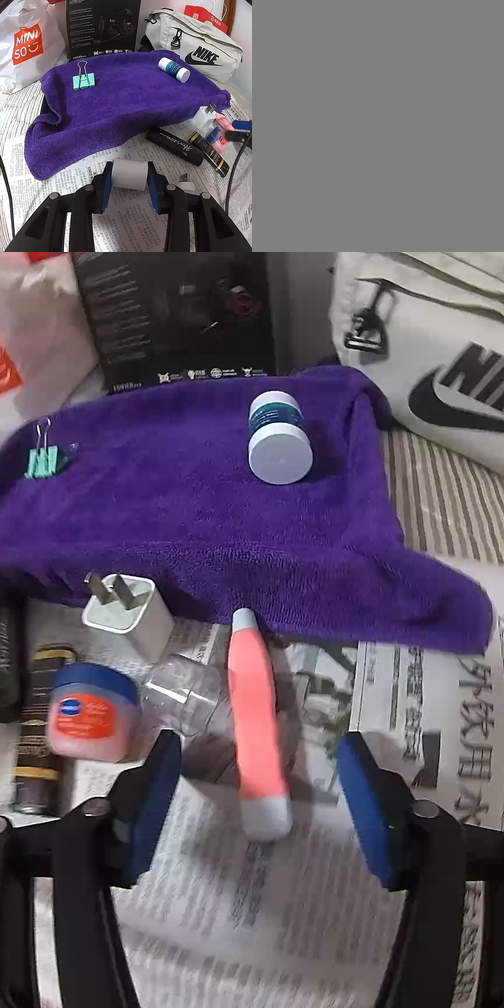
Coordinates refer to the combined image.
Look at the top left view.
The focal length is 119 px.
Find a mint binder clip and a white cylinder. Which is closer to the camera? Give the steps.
Mint binder clip: pixel (84, 82), depth ≈ 19.4 cm
White cylinder: pixel (129, 175), depth ≈ 9.8 cm
Comparison: 9.8 < 19.4
Closer: white cylinder
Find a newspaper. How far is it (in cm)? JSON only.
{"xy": [131, 222], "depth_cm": 9.3}
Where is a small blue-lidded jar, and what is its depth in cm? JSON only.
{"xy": [217, 138], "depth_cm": 13.6}
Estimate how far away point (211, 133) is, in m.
0.141
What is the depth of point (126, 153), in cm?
13.9
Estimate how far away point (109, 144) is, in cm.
13.4
